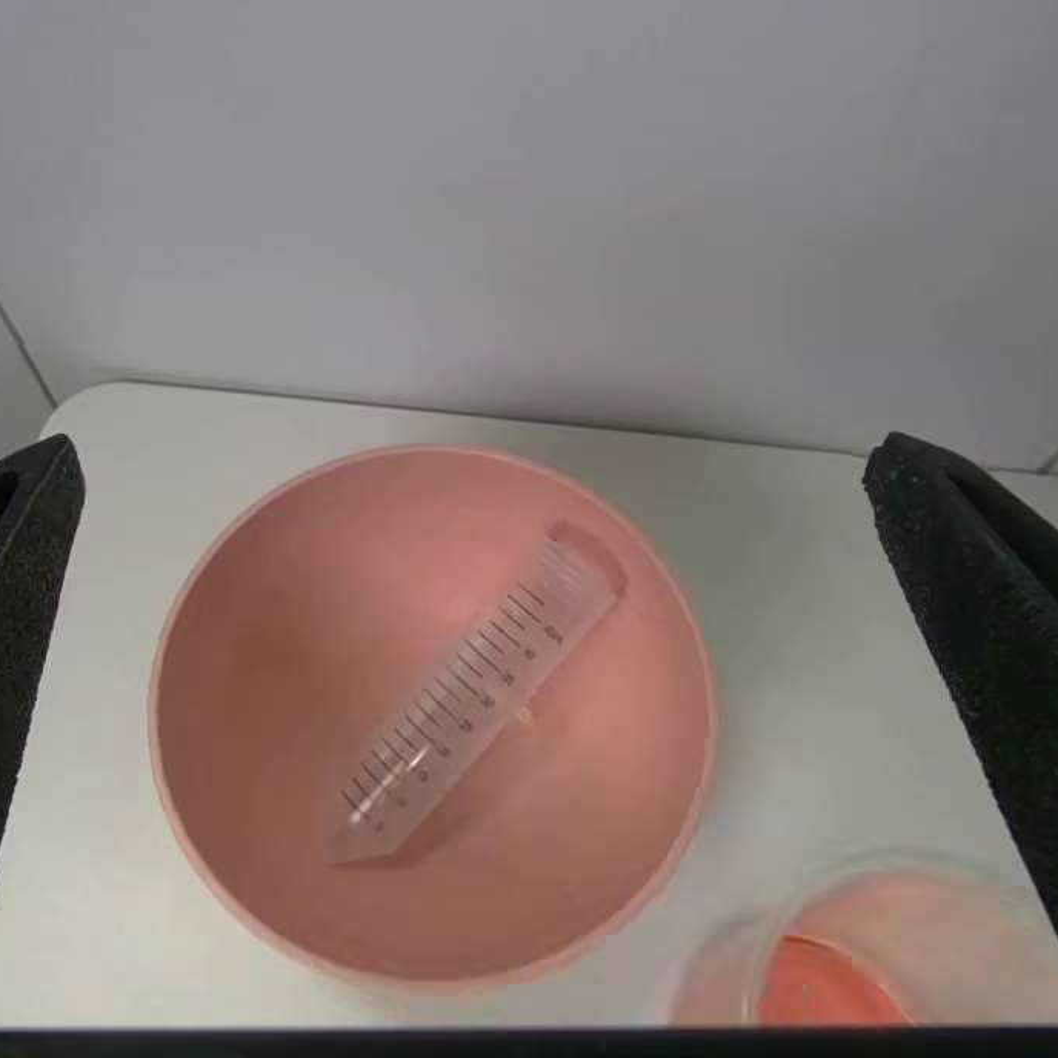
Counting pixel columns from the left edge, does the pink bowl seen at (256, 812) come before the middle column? Yes.
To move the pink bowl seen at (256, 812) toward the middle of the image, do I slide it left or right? Right.
